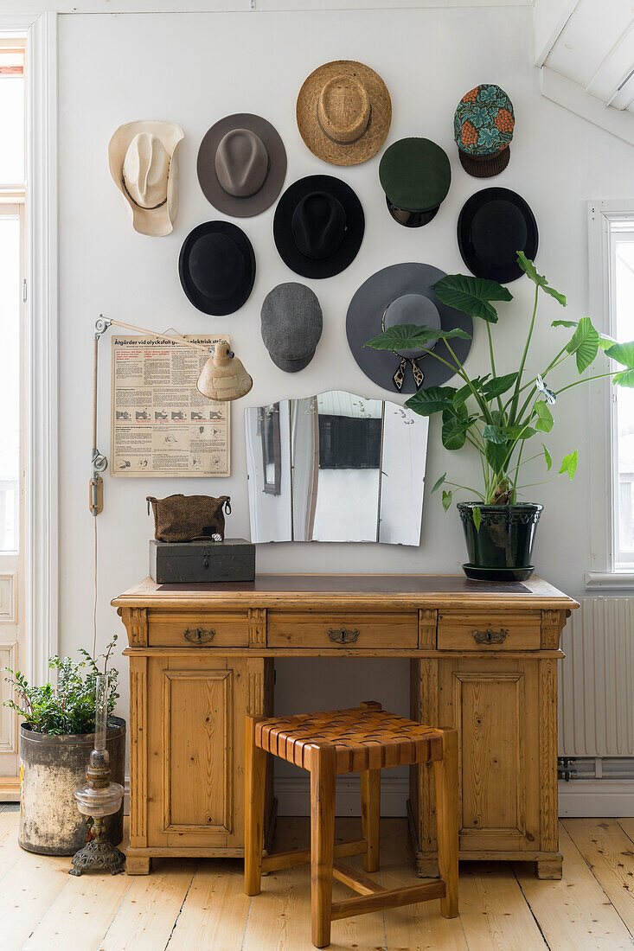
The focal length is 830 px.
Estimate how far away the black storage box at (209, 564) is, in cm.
252.3
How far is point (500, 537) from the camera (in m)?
2.56
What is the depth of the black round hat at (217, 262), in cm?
285.2
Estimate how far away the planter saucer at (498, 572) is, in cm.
257.6
